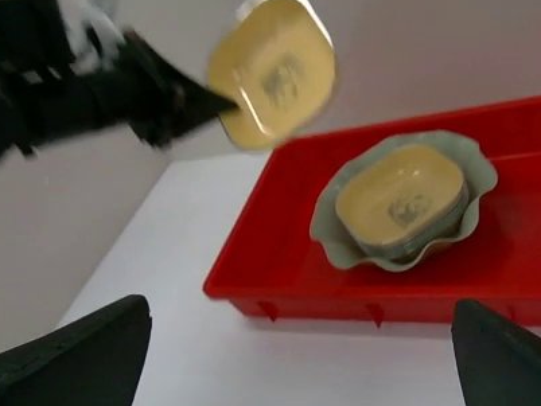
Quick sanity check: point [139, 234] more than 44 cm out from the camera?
Yes
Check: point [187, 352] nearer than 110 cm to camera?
Yes
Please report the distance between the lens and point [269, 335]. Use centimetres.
About 64.9 cm
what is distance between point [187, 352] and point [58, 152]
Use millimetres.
About 446 mm
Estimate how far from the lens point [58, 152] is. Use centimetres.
About 93.8 cm
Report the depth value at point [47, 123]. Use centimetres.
About 44.3 cm
